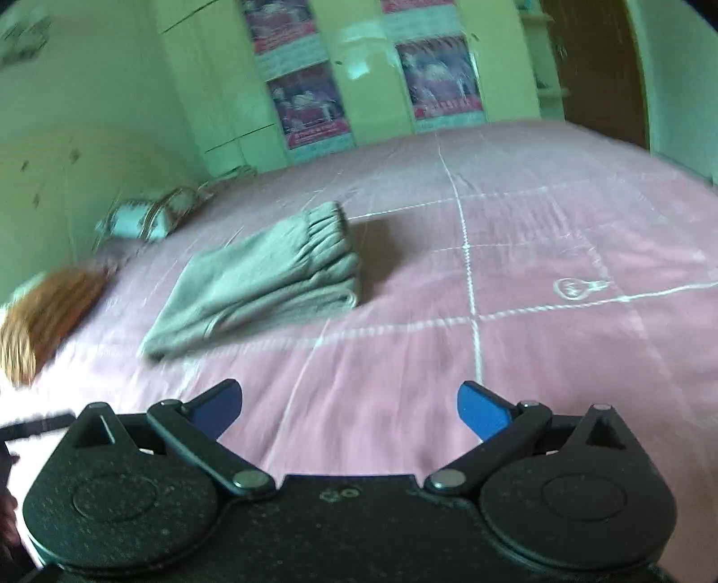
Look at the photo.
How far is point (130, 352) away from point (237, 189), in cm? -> 104.2 cm.
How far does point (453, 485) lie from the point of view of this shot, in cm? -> 5.5 cm.
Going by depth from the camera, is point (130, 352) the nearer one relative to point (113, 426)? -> No.
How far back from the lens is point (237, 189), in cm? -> 132.1 cm.
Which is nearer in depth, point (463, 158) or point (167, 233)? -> Point (463, 158).
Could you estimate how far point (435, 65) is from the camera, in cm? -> 145.5 cm.
